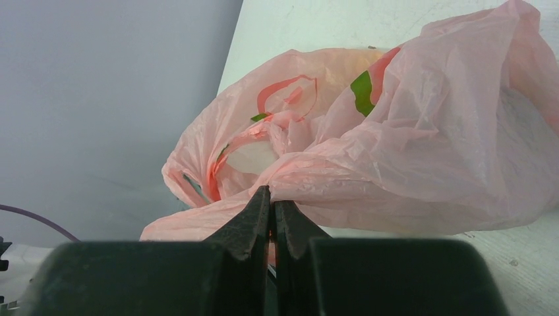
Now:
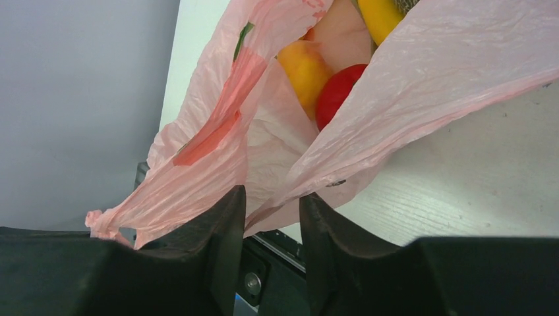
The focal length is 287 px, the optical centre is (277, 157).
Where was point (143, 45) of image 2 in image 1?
[198, 82]
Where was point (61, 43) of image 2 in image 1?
[142, 82]
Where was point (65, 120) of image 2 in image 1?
[137, 135]
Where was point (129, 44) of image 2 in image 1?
[188, 82]
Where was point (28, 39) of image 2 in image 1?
[121, 80]
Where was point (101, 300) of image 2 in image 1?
on the gripper
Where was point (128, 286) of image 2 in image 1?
on the gripper
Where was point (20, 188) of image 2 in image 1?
[103, 179]
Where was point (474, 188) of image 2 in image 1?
hidden
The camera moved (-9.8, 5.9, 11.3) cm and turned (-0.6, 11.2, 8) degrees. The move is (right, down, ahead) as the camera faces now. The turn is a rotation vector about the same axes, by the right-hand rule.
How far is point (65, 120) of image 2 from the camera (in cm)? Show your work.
Same point in image 1: (137, 135)
Lens distortion: small
With the camera's turn undone = (137, 135) rotated by (0.6, -11.2, -8) degrees = (57, 155)
Parallax in y = 155 − 120 = 35 px
Pixels from centre = 155 − 157 = -2 px
Depth = (focal length × move down − pixels from centre × move ahead) / parallax = (287 × 5.9 − (-2) × 11.3) / 35 = (1693.3 − (-22.6)) / 35 = 1715.9 / 35 = 49.0 cm
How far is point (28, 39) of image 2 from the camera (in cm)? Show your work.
Same point in image 1: (121, 80)
Lens distortion: small
With the camera's turn undone = (121, 80) rotated by (0.6, -11.2, -8) degrees = (26, 95)
Parallax in y = 95 − 39 = 56 px
Pixels from centre = 95 − 157 = -62 px
Depth = (focal length × move down − pixels from centre × move ahead) / parallax = (287 × 5.9 − (-62) × 11.3) / 56 = (1693.3 − (-700.6)) / 56 = 2393.9 / 56 = 42.7 cm
